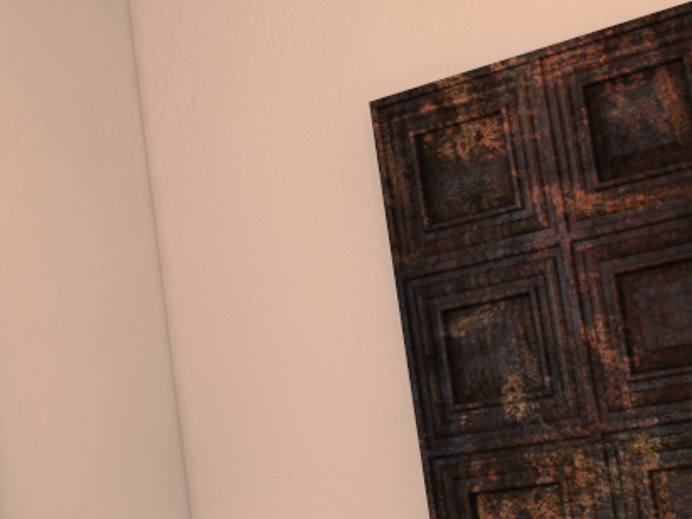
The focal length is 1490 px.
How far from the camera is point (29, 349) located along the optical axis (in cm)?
262

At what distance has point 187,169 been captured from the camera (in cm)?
301

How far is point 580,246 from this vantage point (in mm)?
2475

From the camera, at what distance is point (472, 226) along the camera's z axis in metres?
2.59

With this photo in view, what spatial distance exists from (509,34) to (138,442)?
1007 millimetres

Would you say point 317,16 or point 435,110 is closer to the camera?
point 435,110

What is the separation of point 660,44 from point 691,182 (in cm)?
23

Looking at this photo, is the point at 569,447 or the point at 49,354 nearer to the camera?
the point at 569,447

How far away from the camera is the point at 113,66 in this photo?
3046 mm

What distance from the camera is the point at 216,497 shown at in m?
2.87

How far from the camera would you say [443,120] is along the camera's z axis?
8.64 feet

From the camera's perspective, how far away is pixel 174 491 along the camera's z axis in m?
2.86

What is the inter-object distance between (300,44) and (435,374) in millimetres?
731

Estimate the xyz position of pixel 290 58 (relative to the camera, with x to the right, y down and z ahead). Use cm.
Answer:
(-11, -38, 291)

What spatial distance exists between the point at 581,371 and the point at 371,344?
443 millimetres

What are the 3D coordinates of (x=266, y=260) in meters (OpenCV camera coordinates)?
(-0.15, 0.00, 2.87)

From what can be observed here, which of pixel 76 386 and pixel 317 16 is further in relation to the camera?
pixel 317 16

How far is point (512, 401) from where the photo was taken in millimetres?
2495

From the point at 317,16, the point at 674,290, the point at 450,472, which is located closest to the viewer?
the point at 674,290

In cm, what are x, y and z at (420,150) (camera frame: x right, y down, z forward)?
(13, -19, 267)

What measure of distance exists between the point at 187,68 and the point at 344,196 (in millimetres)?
484

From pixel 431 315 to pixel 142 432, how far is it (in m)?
0.63

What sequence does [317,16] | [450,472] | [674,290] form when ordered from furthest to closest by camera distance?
[317,16], [450,472], [674,290]
